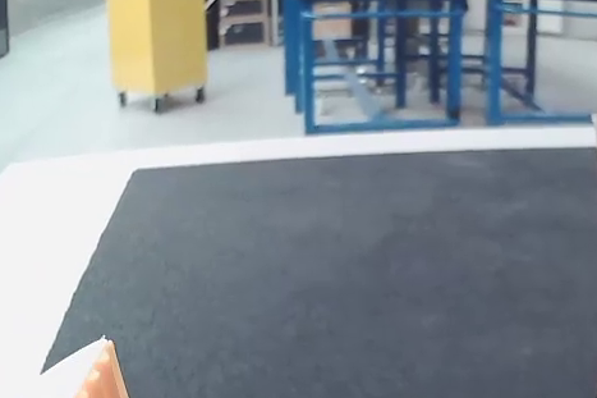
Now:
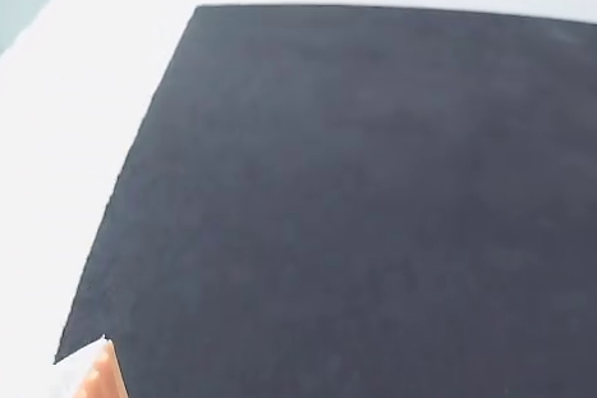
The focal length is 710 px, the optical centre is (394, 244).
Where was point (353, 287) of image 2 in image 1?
[287, 342]
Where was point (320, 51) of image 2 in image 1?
[247, 193]
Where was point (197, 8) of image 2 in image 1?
[135, 171]
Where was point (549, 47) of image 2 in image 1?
[455, 170]
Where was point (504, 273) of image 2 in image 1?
[424, 321]
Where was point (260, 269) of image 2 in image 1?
[203, 336]
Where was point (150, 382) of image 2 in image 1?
out of view
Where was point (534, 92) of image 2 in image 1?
[443, 202]
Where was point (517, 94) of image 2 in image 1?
[426, 204]
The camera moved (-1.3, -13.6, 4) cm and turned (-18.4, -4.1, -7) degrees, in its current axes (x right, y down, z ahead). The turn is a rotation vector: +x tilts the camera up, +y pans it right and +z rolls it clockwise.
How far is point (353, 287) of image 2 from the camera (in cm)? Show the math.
In image 1: (287, 342)
Lens distortion: small
With the camera's turn undone = (287, 342) rotated by (18.4, 4.1, 7) degrees = (341, 102)
Disparity in y = 102 - 287 = -185 px
Pixels from centre = 102 - 244 = -142 px
Depth = (focal length · move down - pixels from centre · move ahead) / disparity = (710 · (-13.6) - (-142) · 4) / (-185) = (-9656 - (-568)) / (-185) = -9088 / (-185) = 49.1 cm
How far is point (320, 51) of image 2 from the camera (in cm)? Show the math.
In image 1: (247, 193)
Lens distortion: too large to triangulate
Estimated depth ≈ 76.9 cm
